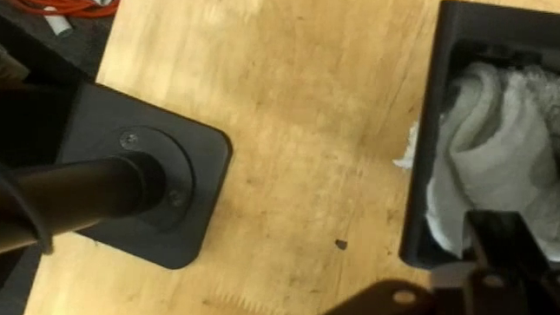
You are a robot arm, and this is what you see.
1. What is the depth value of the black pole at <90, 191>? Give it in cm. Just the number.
27.2
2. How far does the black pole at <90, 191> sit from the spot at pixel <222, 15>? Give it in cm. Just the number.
11.4
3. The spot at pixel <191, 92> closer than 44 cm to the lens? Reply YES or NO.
YES
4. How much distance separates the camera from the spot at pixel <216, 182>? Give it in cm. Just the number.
33.0
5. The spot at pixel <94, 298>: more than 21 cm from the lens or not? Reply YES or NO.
YES
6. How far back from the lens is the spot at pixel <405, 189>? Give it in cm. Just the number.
31.3
